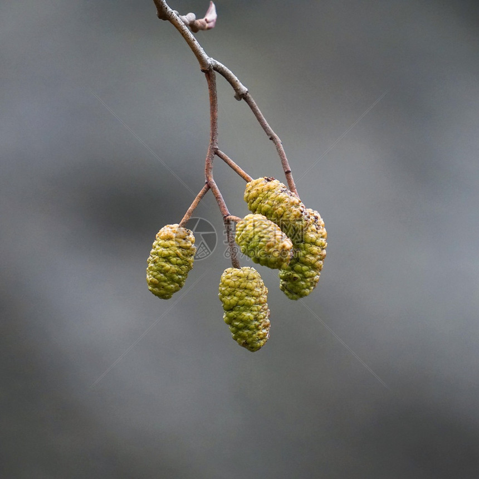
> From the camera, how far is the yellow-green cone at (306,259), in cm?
The camera is separated from the yellow-green cone at (306,259) by 14.1 centimetres.
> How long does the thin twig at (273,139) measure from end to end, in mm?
Based on the photo, the length of the thin twig at (273,139) is estimated at 22 millimetres.
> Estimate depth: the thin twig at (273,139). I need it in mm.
Measured from the camera, the thin twig at (273,139) is 145 millimetres away.
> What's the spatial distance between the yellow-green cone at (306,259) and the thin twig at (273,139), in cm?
The segment joining the yellow-green cone at (306,259) and the thin twig at (273,139) has a length of 2.5 centimetres.
